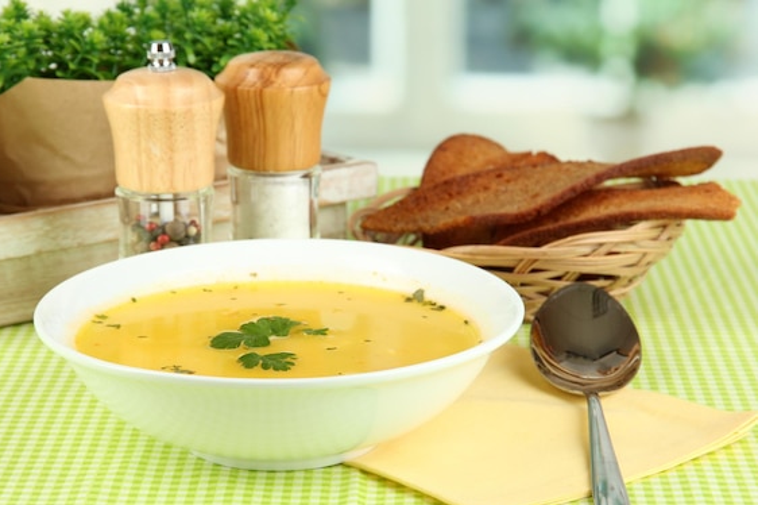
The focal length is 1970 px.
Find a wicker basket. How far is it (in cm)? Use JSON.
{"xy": [555, 257], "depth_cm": 93.9}
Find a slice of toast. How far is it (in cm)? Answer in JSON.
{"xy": [521, 192], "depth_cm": 100.3}
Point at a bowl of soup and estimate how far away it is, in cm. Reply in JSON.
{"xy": [277, 344], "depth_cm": 81.8}
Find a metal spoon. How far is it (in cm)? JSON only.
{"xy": [590, 370], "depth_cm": 86.8}
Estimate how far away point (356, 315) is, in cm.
85.8
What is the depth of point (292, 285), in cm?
89.5
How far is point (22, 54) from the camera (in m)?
0.99
